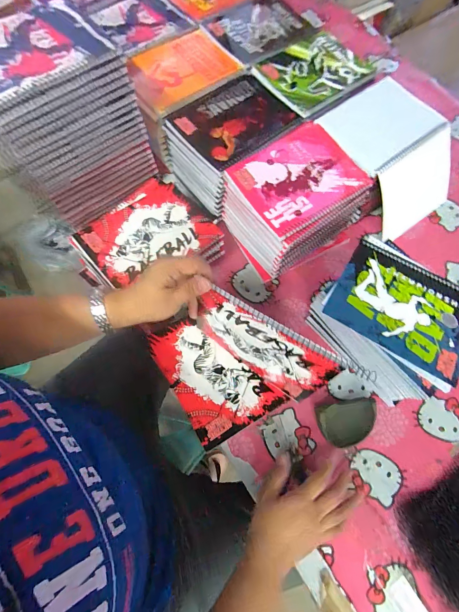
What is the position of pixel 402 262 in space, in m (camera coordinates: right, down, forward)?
(0.259, -0.062, 0.439)

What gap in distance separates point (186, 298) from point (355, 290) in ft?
0.803

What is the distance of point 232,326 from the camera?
1.247 feet

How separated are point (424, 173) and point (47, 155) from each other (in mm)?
649

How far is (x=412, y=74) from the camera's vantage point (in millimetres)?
760

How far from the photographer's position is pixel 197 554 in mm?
361

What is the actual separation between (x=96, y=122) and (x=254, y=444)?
558mm

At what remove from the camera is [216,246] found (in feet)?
1.706

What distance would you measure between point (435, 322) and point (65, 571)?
1.573 ft

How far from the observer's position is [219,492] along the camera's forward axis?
0.462 meters

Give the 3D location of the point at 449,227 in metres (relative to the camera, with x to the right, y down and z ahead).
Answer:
(0.441, -0.153, 0.594)

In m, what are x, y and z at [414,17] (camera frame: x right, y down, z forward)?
(0.708, -1.092, 1.205)

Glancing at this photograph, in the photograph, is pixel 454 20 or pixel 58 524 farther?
pixel 454 20

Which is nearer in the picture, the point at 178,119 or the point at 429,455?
the point at 429,455

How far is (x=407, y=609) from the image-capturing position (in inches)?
14.07

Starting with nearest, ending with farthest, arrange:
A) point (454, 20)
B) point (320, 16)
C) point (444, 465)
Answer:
point (444, 465)
point (320, 16)
point (454, 20)

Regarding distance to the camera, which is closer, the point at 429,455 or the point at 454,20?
the point at 429,455

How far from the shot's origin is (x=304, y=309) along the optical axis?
0.530 m

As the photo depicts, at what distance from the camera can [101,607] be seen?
178mm

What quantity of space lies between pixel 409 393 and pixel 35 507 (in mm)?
439

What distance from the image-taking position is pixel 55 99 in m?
0.421

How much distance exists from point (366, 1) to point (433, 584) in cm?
144.0

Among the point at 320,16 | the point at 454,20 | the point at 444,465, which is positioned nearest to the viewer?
the point at 444,465
